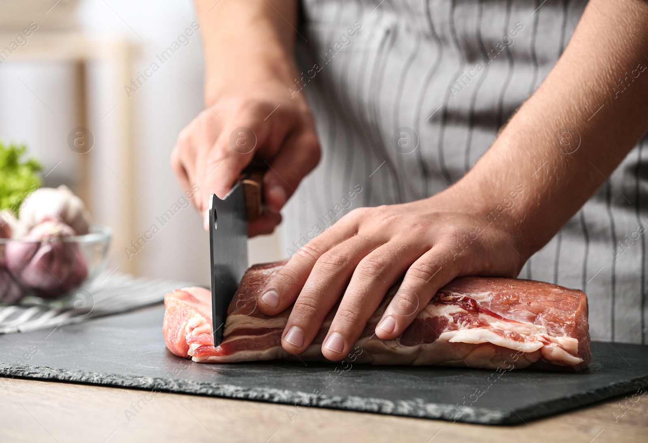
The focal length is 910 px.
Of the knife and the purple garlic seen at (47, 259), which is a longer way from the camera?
purple garlic
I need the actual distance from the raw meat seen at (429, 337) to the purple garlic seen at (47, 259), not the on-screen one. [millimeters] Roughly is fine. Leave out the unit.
313
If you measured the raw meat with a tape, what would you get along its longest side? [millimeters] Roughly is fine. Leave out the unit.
242
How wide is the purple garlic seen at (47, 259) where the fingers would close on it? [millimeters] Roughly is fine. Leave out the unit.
54
